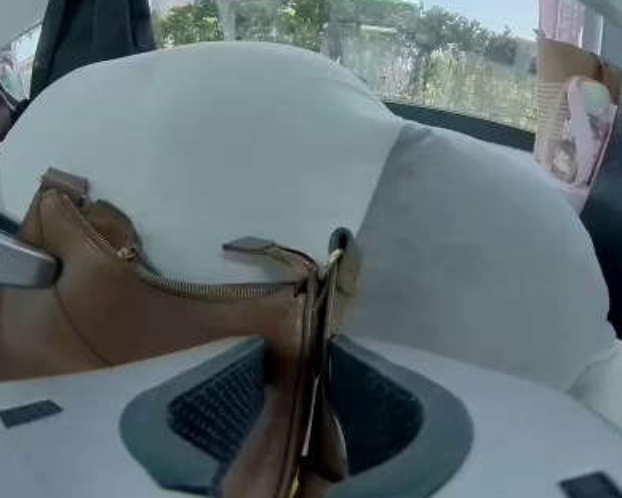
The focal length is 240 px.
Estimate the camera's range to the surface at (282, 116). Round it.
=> About 16 centimeters.
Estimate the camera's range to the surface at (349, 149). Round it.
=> About 17 centimeters.
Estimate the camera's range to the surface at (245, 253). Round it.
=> About 16 centimeters.
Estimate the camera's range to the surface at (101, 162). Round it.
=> About 17 centimeters.
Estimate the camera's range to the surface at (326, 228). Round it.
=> About 17 centimeters.
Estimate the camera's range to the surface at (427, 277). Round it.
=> About 14 centimeters.
